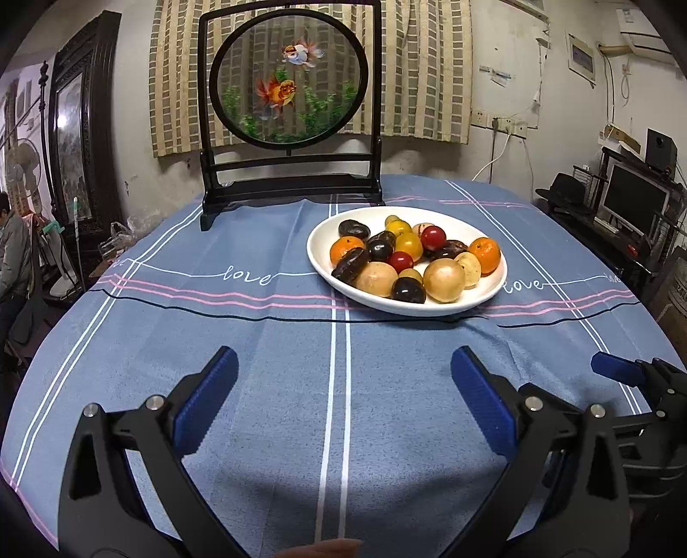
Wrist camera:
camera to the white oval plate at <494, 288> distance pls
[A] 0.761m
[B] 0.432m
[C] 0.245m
C

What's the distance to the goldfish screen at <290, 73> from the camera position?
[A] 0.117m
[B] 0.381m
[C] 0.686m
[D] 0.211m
B

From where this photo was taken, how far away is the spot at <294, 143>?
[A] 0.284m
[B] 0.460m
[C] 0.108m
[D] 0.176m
B

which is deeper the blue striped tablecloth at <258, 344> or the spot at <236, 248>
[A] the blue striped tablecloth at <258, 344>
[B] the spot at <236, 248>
B

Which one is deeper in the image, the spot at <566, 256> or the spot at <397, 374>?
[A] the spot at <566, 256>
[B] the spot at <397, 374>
A

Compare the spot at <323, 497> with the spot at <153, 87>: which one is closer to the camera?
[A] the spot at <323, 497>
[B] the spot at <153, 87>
A

